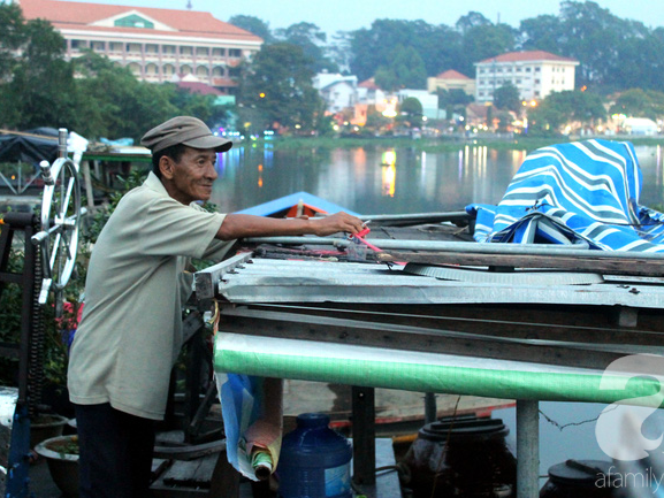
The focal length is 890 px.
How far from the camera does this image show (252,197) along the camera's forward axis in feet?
128

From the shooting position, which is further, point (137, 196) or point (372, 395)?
point (372, 395)

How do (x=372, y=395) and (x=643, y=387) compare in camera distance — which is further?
(x=372, y=395)

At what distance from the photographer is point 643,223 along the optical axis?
418 centimetres

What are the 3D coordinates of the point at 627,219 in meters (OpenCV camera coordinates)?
(1.35, -0.14, 4.07)

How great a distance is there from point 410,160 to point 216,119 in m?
16.6

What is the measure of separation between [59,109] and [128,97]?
1532 centimetres

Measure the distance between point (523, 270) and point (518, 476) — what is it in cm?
60

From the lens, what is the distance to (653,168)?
193 ft

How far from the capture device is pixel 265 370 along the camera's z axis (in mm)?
2207

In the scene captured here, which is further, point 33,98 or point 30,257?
point 33,98

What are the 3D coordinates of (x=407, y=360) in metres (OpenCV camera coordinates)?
(0.19, 0.28, 2.20)

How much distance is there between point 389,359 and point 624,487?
156cm

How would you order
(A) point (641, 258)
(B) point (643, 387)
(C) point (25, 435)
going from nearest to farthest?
(B) point (643, 387) < (A) point (641, 258) < (C) point (25, 435)

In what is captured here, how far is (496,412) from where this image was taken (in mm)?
6333

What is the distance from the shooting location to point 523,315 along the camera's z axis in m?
2.31

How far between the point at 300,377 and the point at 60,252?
3.33m

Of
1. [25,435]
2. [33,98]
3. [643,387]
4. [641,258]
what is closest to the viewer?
[643,387]

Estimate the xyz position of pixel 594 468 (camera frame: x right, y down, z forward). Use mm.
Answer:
(1103, 924, 3737)

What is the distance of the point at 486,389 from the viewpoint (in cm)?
217

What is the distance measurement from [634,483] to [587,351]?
1190 millimetres

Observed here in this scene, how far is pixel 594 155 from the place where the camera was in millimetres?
4395

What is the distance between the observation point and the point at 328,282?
7.34 feet
